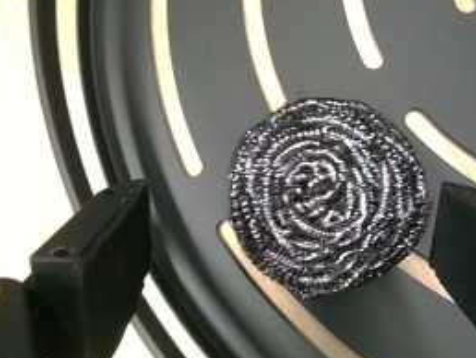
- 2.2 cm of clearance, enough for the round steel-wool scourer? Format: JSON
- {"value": false}
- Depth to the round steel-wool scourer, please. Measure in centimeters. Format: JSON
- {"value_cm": 10.9}
